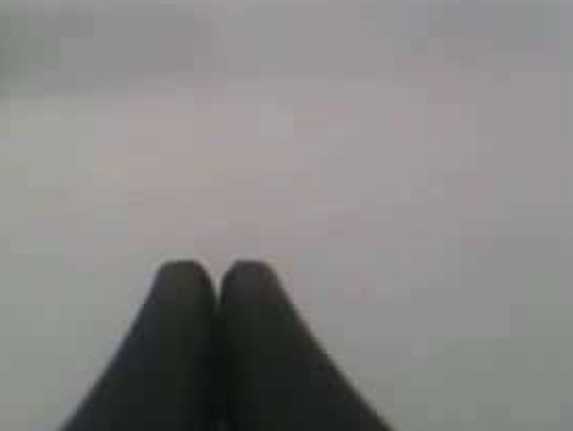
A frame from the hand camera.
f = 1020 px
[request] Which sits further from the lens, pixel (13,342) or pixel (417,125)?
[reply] Ranking pixel (417,125) and pixel (13,342) by depth, the farther comes out as pixel (417,125).
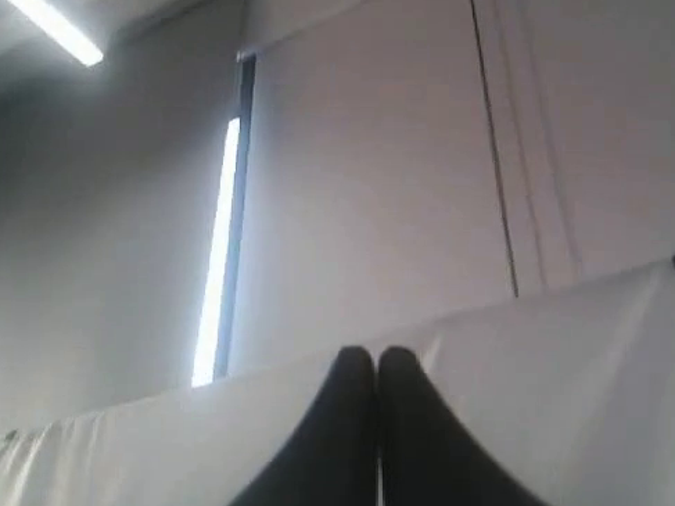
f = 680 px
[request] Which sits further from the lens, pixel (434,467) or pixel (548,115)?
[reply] Ranking pixel (548,115) and pixel (434,467) by depth, the farther comes out as pixel (548,115).
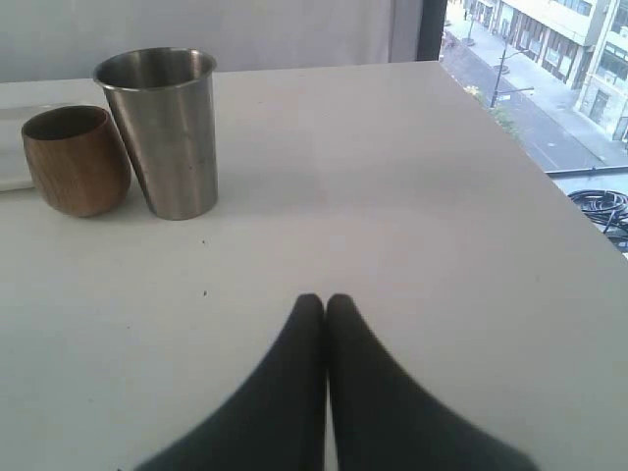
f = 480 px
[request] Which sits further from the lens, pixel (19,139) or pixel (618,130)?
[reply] Ranking pixel (618,130) and pixel (19,139) by depth, the farther comes out as pixel (618,130).
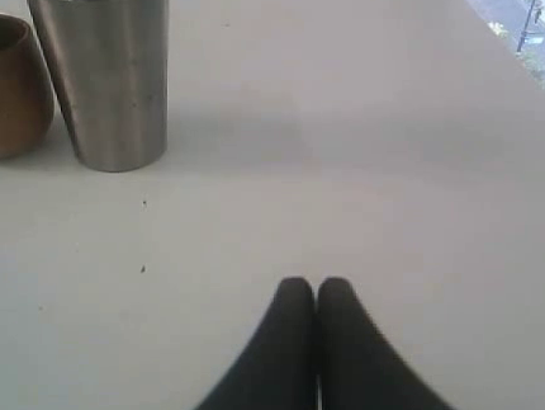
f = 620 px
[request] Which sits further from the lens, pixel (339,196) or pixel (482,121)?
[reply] Ranking pixel (482,121) and pixel (339,196) by depth, the farther comes out as pixel (482,121).
